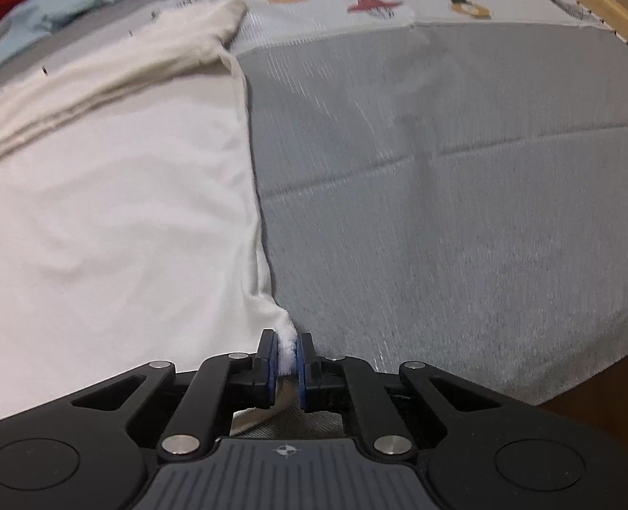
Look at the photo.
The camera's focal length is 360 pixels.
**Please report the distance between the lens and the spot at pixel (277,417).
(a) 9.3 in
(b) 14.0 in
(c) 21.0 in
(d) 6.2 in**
d

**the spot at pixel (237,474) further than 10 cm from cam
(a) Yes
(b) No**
b

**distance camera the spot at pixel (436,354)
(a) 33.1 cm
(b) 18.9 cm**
b

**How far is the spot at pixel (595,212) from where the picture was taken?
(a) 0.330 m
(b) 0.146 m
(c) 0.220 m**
c

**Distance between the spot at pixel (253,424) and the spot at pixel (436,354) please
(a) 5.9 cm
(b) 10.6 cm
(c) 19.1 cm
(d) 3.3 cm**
b

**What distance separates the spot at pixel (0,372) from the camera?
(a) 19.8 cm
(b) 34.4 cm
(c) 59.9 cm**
a

